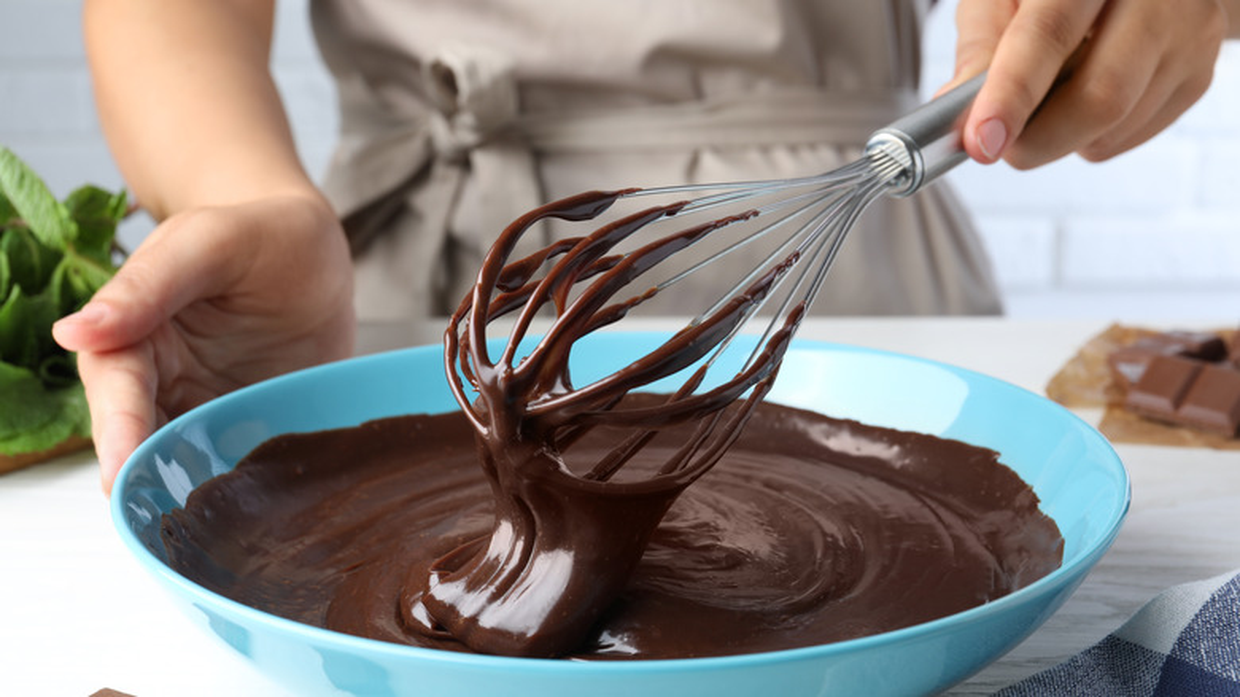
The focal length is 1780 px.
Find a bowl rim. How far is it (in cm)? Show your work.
Position in the image: (635, 665)
Endpoints: (126, 546), (1112, 538)
Apparent size = sqrt((1112 - 126)^2 + (546 - 538)^2) = 986 px
Real size: about 27.5 cm
Distance from the camera = focal length * real size / apparent size = 1780 * 27.5 / 986 = 49.6 cm
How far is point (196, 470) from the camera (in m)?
0.635
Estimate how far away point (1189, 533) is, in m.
0.656
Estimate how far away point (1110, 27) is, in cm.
69.1
